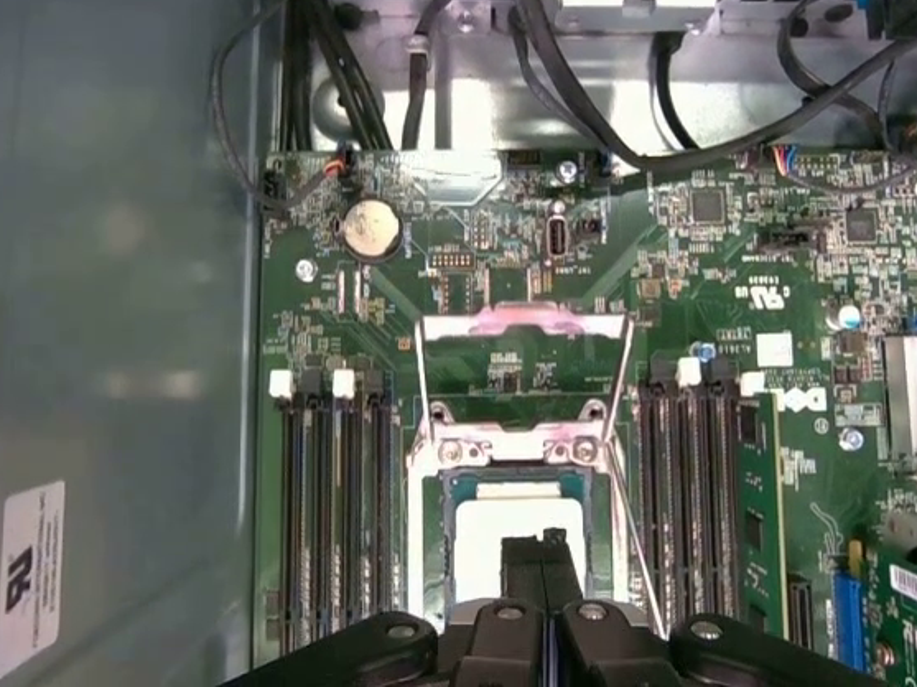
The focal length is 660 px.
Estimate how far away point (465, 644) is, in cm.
10.1
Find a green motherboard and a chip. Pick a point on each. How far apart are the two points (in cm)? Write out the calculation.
Green motherboard: pixel (659, 350), depth ≈ 23.5 cm
Chip: pixel (707, 201), depth ≈ 24.2 cm
Gap across the image ≈ 5.8 cm
Depth gap = 24.2 - 23.5 = 0.7 cm
Distance = √(gap across the image² + depth gap²) = √(5.8² + 0.7²) = 5.8 cm
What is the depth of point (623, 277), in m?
0.238
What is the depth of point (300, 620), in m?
0.219
